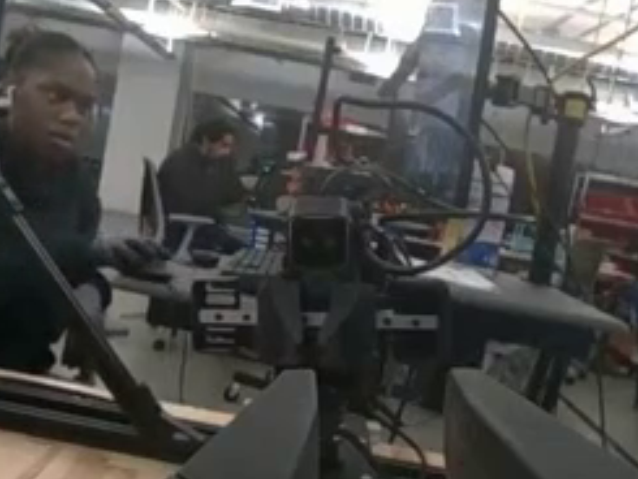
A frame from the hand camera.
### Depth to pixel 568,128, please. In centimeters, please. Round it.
about 174 cm

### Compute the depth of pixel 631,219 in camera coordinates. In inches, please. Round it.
about 195 in

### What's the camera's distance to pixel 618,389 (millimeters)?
about 5134 mm

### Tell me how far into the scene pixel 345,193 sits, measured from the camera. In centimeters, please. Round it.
about 67 cm

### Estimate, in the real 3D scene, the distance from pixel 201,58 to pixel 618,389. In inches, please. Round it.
about 125 in

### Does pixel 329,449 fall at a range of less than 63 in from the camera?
yes

